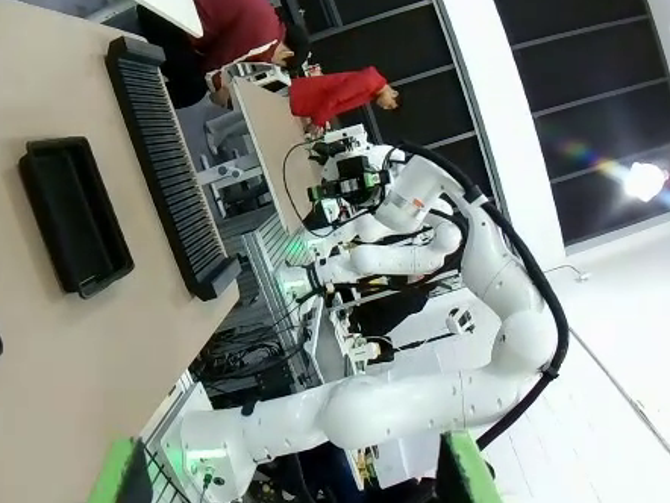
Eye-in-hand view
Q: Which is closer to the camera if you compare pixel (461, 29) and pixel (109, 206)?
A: pixel (109, 206)
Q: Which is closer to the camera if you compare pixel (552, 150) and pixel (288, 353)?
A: pixel (288, 353)
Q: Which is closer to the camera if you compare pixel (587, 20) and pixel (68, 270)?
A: pixel (68, 270)
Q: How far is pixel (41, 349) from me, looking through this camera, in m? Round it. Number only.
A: 0.5
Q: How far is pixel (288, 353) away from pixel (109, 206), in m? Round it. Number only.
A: 1.6
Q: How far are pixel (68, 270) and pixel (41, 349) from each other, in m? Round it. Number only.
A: 0.1
